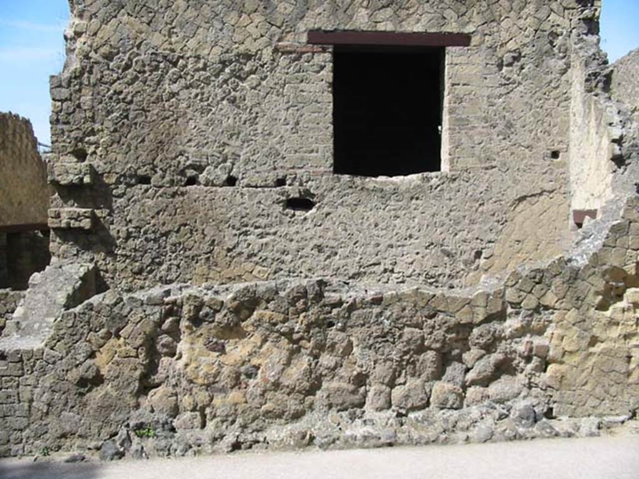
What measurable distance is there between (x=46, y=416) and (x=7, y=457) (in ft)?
1.26

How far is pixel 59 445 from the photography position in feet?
18.3

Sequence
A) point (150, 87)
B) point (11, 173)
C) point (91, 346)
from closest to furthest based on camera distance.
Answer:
point (91, 346) → point (150, 87) → point (11, 173)

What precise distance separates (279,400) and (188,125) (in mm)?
3785

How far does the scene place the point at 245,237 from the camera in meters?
8.41

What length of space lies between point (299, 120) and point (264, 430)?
12.8ft

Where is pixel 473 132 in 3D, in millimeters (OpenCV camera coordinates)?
(1736, -1203, 8625)

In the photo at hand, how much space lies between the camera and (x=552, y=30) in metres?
8.65

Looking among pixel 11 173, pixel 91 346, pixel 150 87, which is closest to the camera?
pixel 91 346

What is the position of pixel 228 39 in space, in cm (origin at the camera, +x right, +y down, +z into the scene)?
(-99, -217, 833)

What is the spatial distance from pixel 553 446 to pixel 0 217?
42.6 feet

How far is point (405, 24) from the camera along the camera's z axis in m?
8.51

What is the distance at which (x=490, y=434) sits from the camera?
560 centimetres

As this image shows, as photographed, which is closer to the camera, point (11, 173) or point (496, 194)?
point (496, 194)

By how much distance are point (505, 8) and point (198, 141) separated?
372 cm

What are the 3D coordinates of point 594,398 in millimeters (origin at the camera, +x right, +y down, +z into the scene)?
(2109, 1218, 5887)

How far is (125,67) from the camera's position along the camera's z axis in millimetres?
8219

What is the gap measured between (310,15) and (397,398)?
4.55 meters

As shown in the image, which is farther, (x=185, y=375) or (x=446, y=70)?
(x=446, y=70)

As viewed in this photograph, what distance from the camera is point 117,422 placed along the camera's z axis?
5.63m

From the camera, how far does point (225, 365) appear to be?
5699 millimetres

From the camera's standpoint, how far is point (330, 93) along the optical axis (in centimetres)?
844
